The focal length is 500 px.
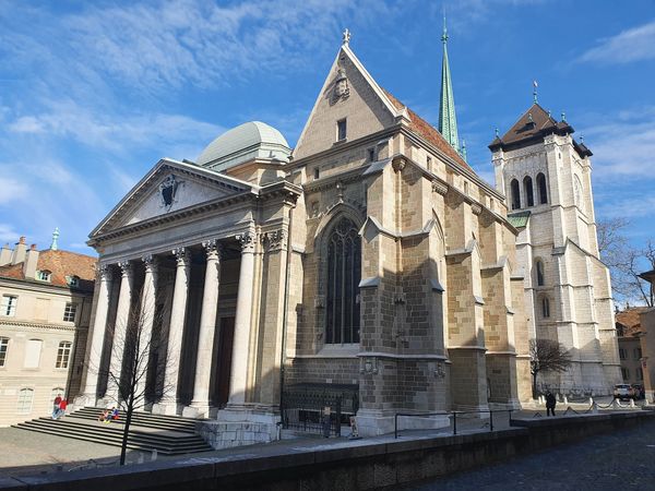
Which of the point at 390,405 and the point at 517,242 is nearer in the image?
the point at 390,405

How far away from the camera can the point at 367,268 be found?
2028cm

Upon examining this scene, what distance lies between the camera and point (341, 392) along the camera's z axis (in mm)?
20453

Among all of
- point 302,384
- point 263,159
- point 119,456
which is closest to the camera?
point 119,456

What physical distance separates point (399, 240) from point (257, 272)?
23.8ft

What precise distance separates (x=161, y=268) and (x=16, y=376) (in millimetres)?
12126

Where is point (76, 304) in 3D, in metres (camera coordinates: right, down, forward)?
(-18.73, 4.45, 37.16)

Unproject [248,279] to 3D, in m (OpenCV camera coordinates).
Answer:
(-3.79, 1.65, 23.81)

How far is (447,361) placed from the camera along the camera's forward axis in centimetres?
2070

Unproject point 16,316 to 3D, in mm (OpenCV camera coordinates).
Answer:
(-21108, 4860, 33781)

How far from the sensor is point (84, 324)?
37.2 meters

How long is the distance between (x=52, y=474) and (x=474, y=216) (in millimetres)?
24892

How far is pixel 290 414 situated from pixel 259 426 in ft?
4.91

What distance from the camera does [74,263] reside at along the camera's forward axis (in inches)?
1593

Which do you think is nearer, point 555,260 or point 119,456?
point 119,456

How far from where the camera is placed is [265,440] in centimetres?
2070

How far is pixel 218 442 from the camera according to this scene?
19594 millimetres

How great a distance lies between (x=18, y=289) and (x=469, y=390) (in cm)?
3032

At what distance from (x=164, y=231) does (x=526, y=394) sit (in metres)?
22.3

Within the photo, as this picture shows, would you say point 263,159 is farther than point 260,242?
Yes

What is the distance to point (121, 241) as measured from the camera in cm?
3180

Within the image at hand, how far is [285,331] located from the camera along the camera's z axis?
2272 centimetres

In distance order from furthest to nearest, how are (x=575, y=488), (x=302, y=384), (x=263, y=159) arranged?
(x=263, y=159), (x=302, y=384), (x=575, y=488)
